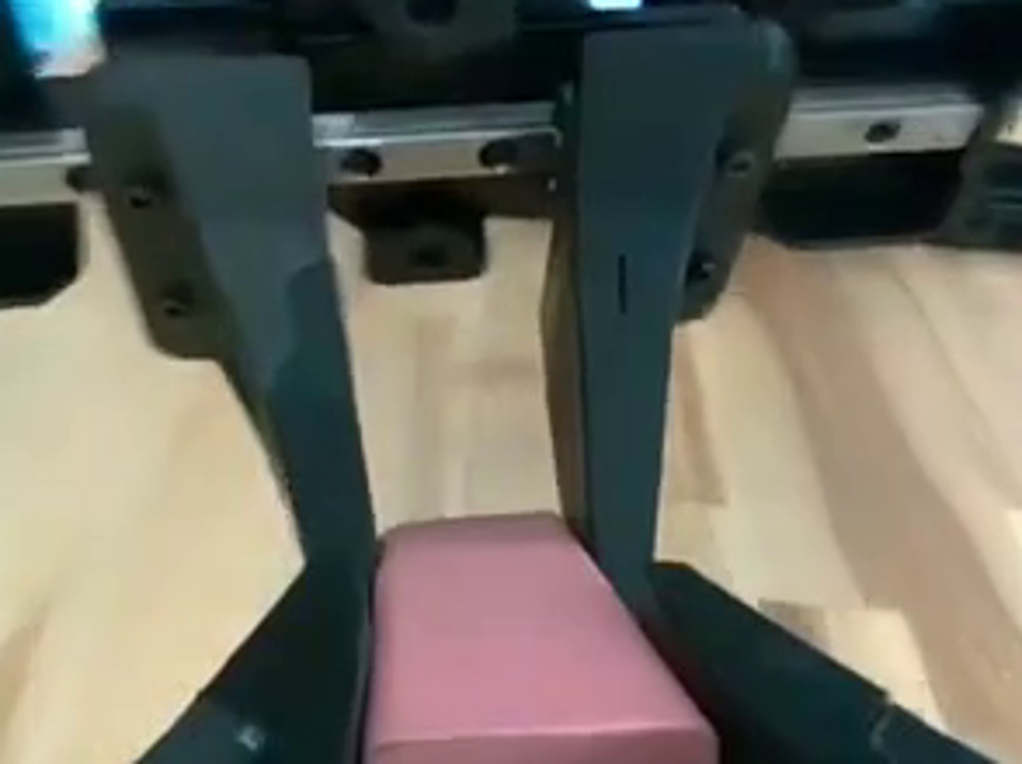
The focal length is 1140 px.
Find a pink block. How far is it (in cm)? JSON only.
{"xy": [544, 744], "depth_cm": 7.5}
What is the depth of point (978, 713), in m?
0.292
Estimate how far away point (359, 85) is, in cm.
16.4
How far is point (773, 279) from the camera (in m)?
0.463
